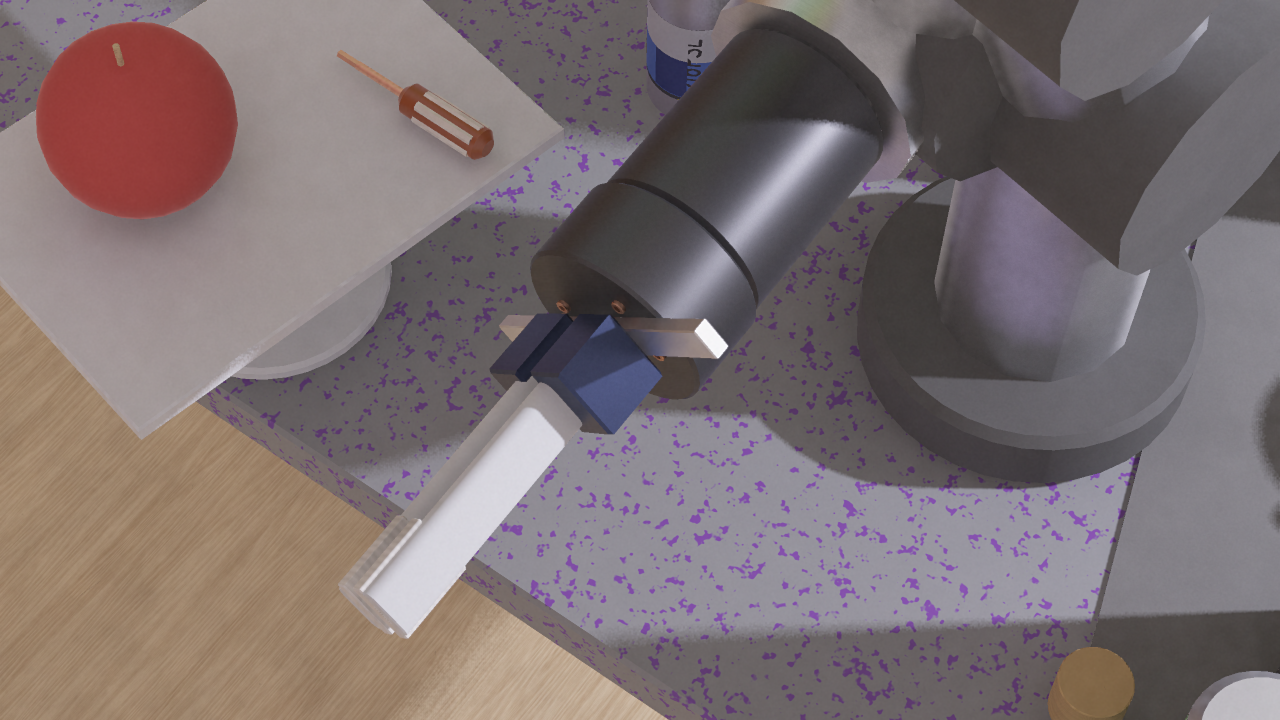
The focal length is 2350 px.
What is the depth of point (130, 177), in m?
0.863
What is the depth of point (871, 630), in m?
0.917
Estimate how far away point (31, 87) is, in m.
1.053
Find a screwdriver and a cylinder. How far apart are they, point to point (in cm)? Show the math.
Screwdriver: pixel (434, 114), depth ≈ 92.0 cm
Cylinder: pixel (1091, 686), depth ≈ 87.7 cm
Offset in the image plane ≈ 33.1 cm
Depth offset = 92.0 − 87.7 = 4.3 cm
Total distance = √(offset in the image plane² + depth offset²) = √(33.1² + 4.3²) = 33.4 cm
